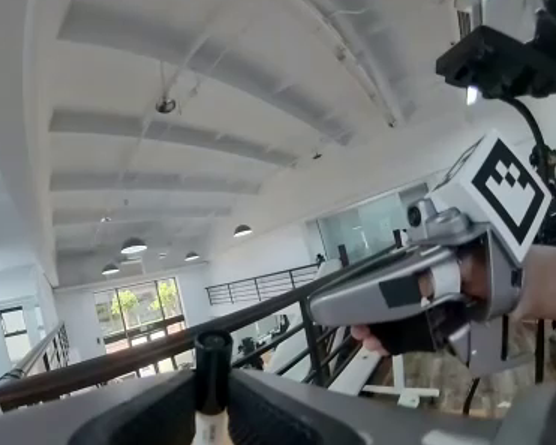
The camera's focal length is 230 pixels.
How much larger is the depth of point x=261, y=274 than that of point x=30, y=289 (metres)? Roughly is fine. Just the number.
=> 3.3
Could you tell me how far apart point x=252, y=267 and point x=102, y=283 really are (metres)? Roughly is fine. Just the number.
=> 4.1
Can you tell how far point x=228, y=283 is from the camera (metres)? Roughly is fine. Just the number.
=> 6.0
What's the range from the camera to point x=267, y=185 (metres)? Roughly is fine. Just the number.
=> 6.3
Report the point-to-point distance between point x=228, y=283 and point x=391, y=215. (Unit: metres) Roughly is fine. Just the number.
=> 4.8
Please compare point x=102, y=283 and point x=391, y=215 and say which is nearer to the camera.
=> point x=102, y=283
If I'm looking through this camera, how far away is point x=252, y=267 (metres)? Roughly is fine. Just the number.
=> 6.1
